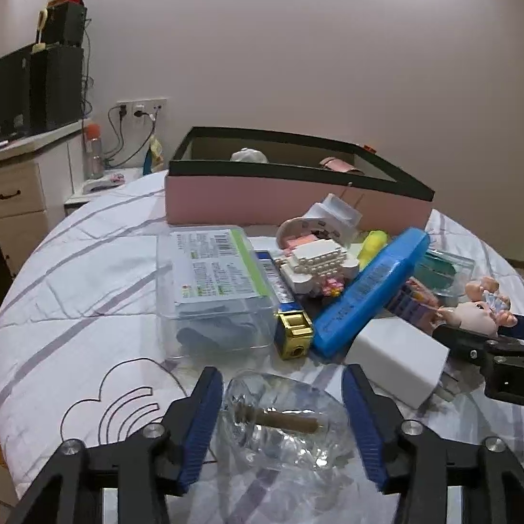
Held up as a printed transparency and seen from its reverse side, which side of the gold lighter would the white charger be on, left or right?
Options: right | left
left
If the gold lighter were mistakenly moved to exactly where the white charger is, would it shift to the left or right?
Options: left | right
right
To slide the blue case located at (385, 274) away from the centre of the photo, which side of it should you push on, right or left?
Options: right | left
left
